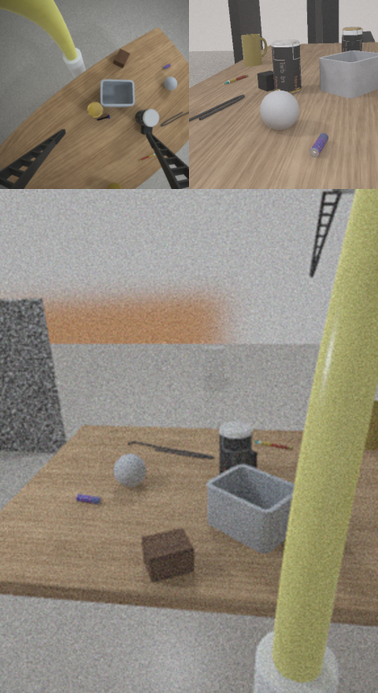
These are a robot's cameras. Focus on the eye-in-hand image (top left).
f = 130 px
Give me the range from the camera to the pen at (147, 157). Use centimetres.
49.1
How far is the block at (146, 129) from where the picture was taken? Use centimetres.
48.4
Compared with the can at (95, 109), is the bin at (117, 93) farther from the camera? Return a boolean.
True
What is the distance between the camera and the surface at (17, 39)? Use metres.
1.346
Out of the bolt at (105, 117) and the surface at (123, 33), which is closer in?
bolt at (105, 117)
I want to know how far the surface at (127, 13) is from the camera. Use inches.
52.8
